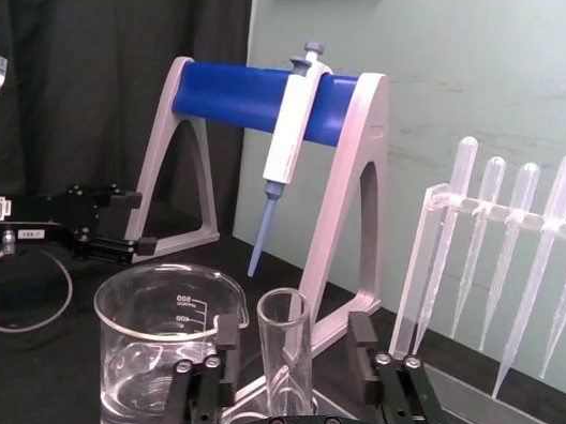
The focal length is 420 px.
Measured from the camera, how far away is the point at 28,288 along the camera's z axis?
465 mm

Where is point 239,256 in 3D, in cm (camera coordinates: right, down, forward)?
(-6.7, 6.8, 64.5)

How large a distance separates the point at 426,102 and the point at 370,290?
0.408 meters

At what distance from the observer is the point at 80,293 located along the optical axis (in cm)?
47.4

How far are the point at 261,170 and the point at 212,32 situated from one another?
33.9 centimetres

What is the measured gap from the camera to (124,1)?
0.779 m

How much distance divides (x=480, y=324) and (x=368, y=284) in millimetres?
375

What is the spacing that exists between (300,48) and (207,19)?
21.4 cm

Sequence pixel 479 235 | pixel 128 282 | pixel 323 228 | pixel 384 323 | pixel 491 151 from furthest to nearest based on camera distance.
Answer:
1. pixel 491 151
2. pixel 384 323
3. pixel 323 228
4. pixel 479 235
5. pixel 128 282

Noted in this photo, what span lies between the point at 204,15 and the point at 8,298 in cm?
69.9

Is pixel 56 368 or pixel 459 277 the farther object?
pixel 459 277

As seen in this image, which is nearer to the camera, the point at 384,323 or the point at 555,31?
the point at 384,323

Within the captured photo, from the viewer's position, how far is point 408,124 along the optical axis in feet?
2.583

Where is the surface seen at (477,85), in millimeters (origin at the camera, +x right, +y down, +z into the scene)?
(320, -210, 701)

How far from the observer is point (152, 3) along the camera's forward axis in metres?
0.815

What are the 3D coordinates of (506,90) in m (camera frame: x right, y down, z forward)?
(0.354, -0.194, 0.678)

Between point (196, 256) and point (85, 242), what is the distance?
10.02 inches

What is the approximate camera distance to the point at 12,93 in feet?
2.282

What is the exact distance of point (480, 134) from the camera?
713 millimetres

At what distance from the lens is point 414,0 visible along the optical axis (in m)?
0.741

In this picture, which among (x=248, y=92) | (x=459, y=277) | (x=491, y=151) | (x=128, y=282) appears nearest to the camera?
(x=128, y=282)

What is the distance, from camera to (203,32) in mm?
902

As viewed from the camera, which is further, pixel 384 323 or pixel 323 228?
pixel 384 323
